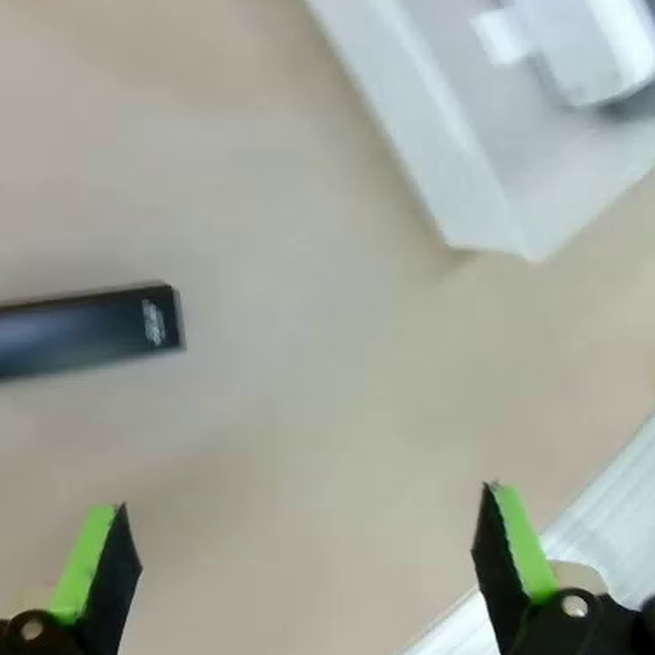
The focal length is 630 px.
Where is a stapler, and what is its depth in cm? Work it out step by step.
Pixel: (52, 335)
Edge pixels: (44, 298), (55, 374)
Apparent span = sqrt((55 - 44)^2 + (374 - 298)^2) = 77 px
Actual span: about 3.0 cm
Depth = focal length * actual span / apparent span = 630 * 3.0 / 77 = 24.5 cm
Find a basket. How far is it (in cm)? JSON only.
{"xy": [428, 158], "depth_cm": 31.2}
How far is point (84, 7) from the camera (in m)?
0.29
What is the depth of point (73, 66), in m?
0.29
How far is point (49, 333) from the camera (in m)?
0.24
